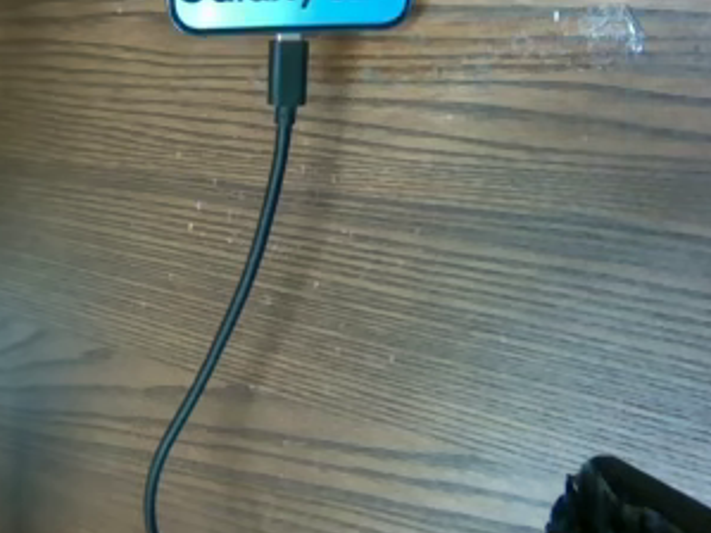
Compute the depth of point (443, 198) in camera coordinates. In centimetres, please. Point (443, 198) sits about 26.9 centimetres away.
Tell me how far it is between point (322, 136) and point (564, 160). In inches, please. I'd say 3.2 inches.
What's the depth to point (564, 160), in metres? I'd say 0.249 metres.
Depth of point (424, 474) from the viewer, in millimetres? Roughly 306 millimetres from the viewpoint.
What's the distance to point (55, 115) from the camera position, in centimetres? 33.8 centimetres or so.
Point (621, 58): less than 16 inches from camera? yes
